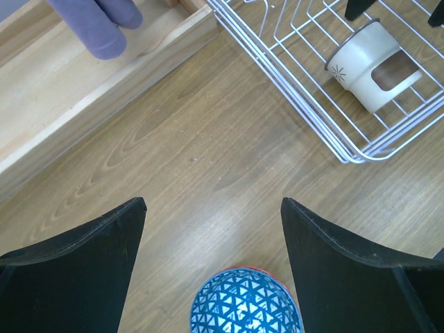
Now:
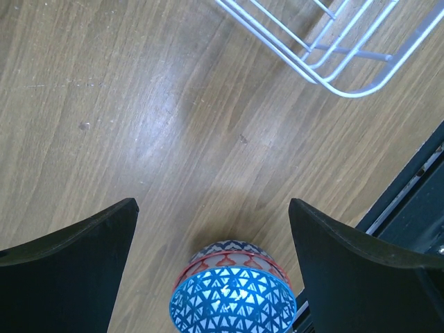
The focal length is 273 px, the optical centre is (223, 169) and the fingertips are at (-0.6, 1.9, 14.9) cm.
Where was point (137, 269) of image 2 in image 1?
[170, 282]
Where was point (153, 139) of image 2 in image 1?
[231, 182]
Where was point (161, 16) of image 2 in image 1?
[264, 117]
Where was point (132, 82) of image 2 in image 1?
[233, 144]
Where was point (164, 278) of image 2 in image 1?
[187, 300]
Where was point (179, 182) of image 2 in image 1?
[234, 219]
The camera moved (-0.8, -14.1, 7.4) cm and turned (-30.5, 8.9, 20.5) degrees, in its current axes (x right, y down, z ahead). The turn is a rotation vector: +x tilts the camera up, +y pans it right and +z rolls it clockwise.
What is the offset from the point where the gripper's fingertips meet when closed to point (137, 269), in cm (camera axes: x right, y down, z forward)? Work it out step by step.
In image 1: (170, 282)
Lens distortion: small
With the camera's turn undone = (170, 282) rotated by (30.5, -8.9, -20.5) degrees = (147, 153)
Shift in y = 153 - 269 = -116 px
Pixels from centre = 153 - 169 = -16 px
Depth = (focal length * move down - pixels from centre * move ahead) / shift = (273 * (-14.1) - (-16) * 7.4) / (-116) = (-3849.3 - (-118.4)) / (-116) = -3730.9 / (-116) = 32.2 cm
Right of the camera ≈ -10.3 cm
Down from the camera ≈ 11.9 cm
From the fingertips = (right, down, depth) - fingertips = (-10.3, 11.9, 32.2) - (-0.6, 1.9, 14.9) = (-9.7, 10.0, 17.3) cm
Between the fingers? no
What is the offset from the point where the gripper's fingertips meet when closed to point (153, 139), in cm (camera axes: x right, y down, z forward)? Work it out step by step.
In image 1: (231, 182)
Lens distortion: small
With the camera's turn undone = (231, 182) rotated by (30.5, -8.9, -20.5) degrees = (162, 32)
Shift in y = 32 - 139 = -107 px
Pixels from centre = 32 - 169 = -137 px
Depth = (focal length * move down - pixels from centre * move ahead) / shift = (273 * (-14.1) - (-137) * 7.4) / (-107) = (-3849.3 - (-1013.8)) / (-107) = -2835.5 / (-107) = 26.5 cm
Right of the camera = (x - centre x) * depth / focal length = (153 - 223) * 26.5 / 273 = -6.8 cm
Down from the camera = (y - centre y) * depth / focal length = (139 - 169) * 26.5 / 273 = -2.9 cm
From the fingertips = (right, down, depth) - fingertips = (-6.8, -2.9, 26.5) - (-0.6, 1.9, 14.9) = (-6.2, -4.8, 11.6) cm
Between the fingers? no
